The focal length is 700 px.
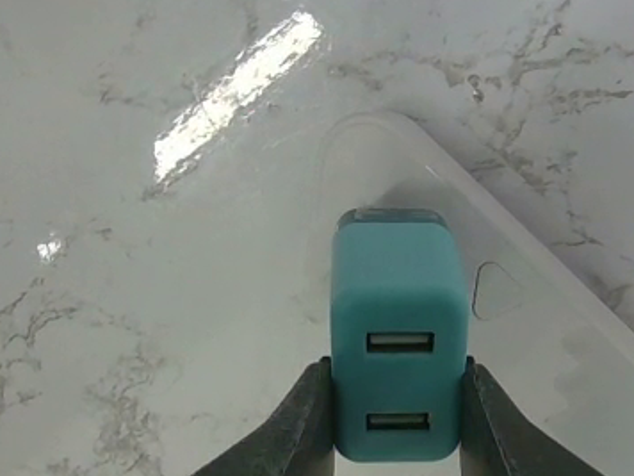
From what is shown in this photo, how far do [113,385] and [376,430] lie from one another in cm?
13.2

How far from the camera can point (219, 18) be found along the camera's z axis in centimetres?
21.5

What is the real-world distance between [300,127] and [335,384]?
0.104 m

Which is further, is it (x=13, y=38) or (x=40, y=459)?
(x=40, y=459)

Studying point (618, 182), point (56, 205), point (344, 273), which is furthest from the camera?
point (56, 205)

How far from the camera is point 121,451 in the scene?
0.804 feet

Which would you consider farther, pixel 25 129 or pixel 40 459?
pixel 40 459

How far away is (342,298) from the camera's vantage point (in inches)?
5.26

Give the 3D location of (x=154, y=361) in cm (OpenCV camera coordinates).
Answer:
(-5.3, 4.1, 23.7)

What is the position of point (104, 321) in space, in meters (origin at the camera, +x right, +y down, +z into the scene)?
(-0.069, 0.028, 0.237)

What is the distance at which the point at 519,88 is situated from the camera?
20.9cm

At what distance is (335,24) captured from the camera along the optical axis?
0.212m

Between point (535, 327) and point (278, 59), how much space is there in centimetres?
11.4

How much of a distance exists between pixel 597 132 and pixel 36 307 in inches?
7.40

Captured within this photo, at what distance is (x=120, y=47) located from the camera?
0.220 metres

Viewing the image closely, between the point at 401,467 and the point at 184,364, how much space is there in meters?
0.082

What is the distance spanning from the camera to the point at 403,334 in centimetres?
13.0

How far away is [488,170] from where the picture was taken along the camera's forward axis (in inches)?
8.45

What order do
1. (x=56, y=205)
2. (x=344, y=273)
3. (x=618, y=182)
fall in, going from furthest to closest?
1. (x=56, y=205)
2. (x=618, y=182)
3. (x=344, y=273)

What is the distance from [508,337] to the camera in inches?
8.44

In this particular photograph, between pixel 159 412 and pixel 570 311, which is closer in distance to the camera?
pixel 570 311

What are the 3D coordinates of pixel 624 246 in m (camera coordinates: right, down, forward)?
(0.099, 0.003, 0.214)

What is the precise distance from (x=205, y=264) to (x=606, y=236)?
0.129 m
